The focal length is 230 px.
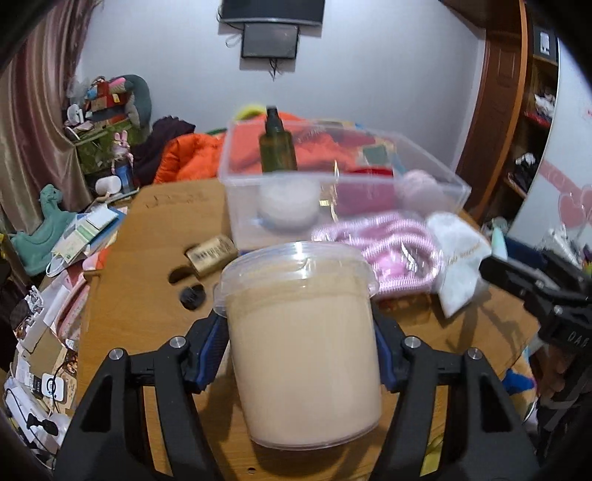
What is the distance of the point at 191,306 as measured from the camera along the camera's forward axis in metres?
0.152

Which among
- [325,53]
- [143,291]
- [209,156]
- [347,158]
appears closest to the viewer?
[143,291]

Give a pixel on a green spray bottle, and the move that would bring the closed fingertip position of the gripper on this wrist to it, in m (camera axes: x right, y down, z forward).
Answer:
(278, 147), offset (-0.020, -0.135, 0.106)

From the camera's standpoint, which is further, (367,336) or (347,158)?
(347,158)

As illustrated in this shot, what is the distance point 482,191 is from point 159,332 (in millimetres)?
2502

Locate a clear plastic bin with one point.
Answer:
[333, 192]

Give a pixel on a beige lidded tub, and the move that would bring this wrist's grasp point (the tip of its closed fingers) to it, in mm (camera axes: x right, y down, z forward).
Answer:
(302, 344), offset (2, -4, -70)

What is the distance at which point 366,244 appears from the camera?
0.573 ft

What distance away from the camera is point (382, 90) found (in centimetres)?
152.6

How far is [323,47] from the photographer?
49.73 inches

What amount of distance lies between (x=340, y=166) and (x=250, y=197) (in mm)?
206

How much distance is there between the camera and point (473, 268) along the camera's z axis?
0.174 m

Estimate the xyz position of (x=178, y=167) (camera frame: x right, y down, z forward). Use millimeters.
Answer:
(-252, -155, 426)

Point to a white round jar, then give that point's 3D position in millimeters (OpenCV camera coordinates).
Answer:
(289,204), at (-5, -26, 172)

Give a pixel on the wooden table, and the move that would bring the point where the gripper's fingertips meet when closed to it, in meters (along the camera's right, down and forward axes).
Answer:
(147,266), offset (-0.133, -0.009, 0.042)

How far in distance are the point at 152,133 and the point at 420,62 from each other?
2124 millimetres

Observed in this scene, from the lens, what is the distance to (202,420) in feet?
0.311

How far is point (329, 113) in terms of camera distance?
165.9cm

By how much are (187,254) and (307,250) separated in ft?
0.456

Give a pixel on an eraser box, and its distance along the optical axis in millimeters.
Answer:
(210, 252), 179 millimeters

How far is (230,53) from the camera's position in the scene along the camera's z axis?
1.205 m

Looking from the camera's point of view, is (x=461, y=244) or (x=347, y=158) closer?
(x=461, y=244)

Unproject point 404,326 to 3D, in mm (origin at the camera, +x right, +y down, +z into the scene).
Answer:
(87, 70, 157)
